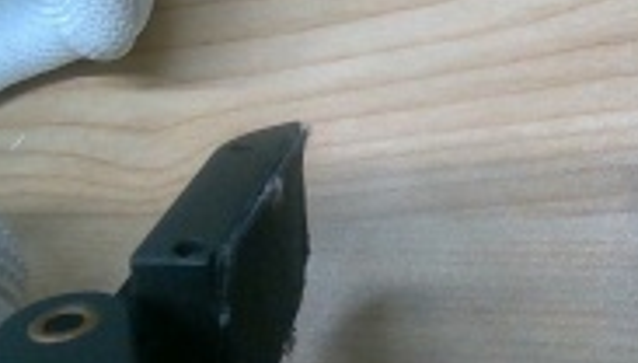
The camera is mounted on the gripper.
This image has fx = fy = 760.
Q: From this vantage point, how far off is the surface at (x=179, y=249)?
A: 7 centimeters
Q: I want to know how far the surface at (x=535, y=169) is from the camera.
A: 12 centimeters
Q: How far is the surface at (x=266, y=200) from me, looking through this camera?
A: 8 centimeters
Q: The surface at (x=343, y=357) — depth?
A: 11 centimeters
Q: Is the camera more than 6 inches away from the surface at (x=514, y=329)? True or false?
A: false
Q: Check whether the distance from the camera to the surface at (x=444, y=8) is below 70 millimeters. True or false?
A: false
